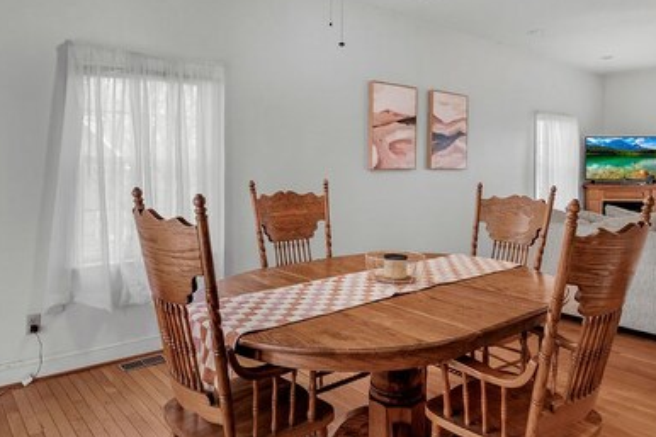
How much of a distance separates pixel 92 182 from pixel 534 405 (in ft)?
8.66

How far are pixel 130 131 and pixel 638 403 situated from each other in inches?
128

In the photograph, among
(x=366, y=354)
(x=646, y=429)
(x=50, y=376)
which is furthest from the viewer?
(x=50, y=376)

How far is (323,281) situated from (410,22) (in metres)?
3.42

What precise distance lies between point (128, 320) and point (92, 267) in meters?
0.48

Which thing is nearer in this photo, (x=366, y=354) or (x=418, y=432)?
(x=366, y=354)

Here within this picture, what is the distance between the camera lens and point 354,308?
5.52ft

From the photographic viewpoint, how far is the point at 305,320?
1567 mm

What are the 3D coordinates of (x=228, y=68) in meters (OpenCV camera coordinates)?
(-0.71, -1.08, 3.50)

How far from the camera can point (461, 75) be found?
5.14m

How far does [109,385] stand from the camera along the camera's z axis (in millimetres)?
2949

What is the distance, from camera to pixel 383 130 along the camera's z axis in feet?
14.6

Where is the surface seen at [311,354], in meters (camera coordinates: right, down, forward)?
(-0.04, 0.35, 1.33)

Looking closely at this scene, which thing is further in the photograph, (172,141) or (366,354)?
(172,141)

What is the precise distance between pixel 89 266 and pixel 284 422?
6.47ft

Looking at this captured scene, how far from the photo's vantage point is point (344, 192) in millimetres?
4256

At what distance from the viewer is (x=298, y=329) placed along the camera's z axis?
149cm

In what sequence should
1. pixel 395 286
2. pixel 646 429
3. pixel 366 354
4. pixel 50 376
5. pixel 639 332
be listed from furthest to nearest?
pixel 639 332 > pixel 50 376 > pixel 646 429 > pixel 395 286 > pixel 366 354

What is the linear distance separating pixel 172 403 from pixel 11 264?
175 cm

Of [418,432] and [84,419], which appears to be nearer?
[418,432]

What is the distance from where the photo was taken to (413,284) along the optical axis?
77.8 inches

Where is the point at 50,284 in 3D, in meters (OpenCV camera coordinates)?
(-1.56, 0.36, 2.92)

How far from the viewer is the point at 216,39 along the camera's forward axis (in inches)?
135
